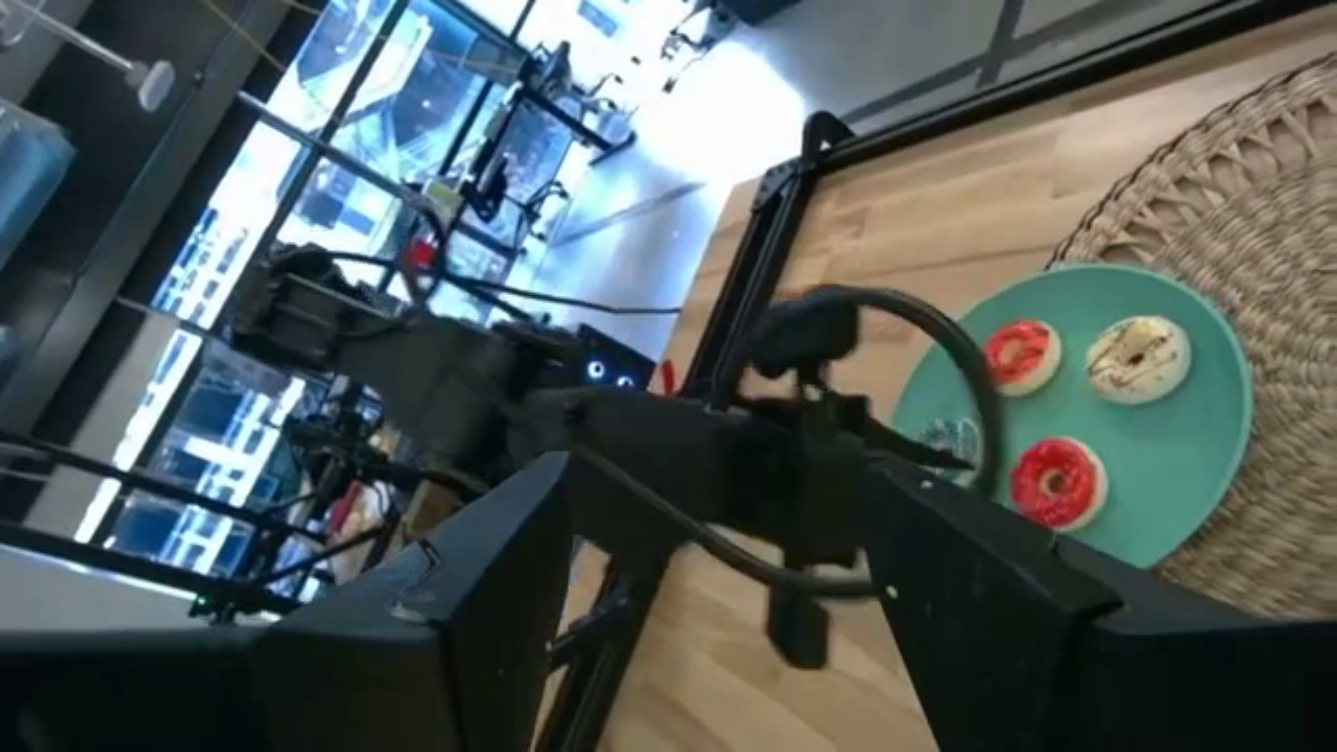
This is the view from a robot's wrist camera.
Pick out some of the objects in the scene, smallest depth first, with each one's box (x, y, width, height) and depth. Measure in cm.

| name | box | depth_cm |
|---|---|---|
| green plate | [892, 265, 359, 303] | 33.3 |
| white frosted donut | [1086, 315, 105, 90] | 35.4 |
| red frosted donut | [1011, 439, 96, 94] | 35.8 |
| woven placemat | [1051, 54, 286, 562] | 36.4 |
| red frosted donut | [984, 320, 77, 77] | 40.8 |

